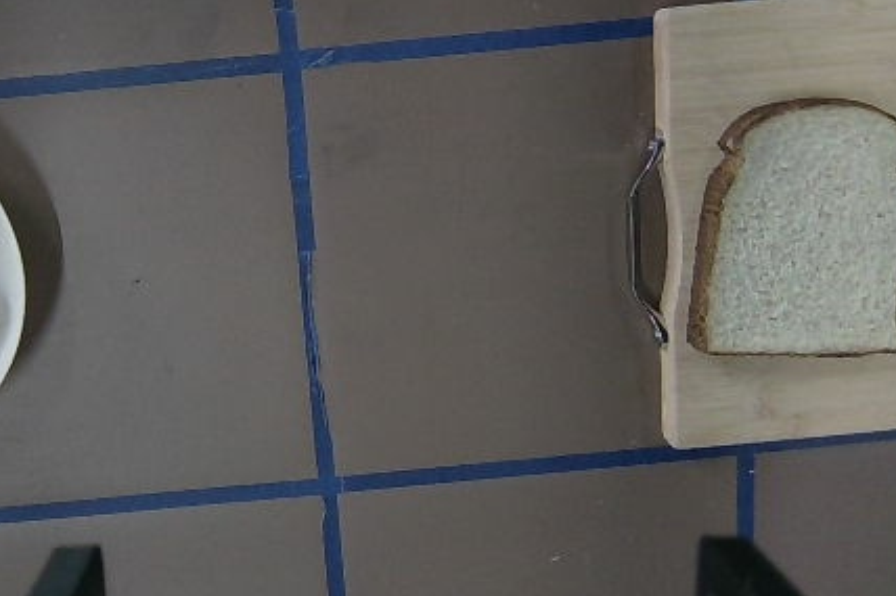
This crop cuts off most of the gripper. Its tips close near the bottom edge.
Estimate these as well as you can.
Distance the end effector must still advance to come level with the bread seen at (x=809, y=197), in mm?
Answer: 337 millimeters
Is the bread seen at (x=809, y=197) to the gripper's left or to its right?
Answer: Right
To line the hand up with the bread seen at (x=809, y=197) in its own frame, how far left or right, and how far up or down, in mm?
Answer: Right: 235 millimeters and up: 35 millimeters
